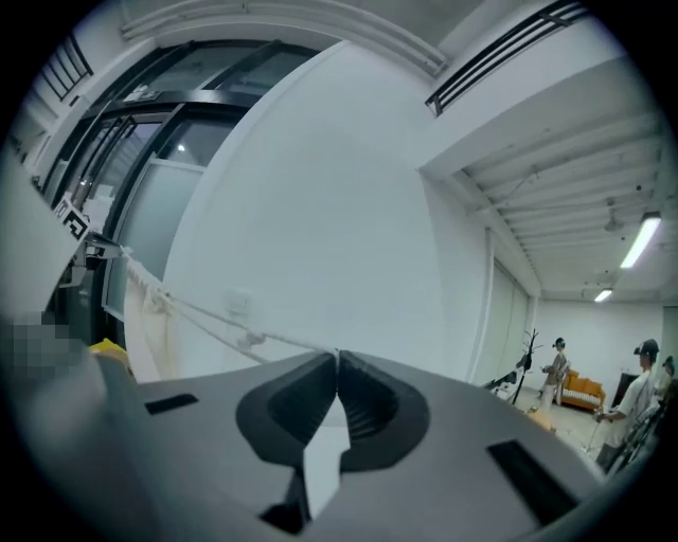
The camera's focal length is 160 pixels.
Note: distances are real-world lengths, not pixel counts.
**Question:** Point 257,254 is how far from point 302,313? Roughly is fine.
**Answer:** around 13 in

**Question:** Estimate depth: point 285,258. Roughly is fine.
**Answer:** around 26 in

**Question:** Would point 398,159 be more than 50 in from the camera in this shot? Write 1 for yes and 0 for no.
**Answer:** 0

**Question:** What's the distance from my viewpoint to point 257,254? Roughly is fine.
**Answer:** around 25 in

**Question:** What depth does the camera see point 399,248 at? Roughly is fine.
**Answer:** around 34 in

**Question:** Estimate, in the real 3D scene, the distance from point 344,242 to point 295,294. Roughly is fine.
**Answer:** around 13 in

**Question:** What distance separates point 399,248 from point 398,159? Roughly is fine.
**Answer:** around 25 in

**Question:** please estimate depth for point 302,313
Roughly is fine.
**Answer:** around 27 in

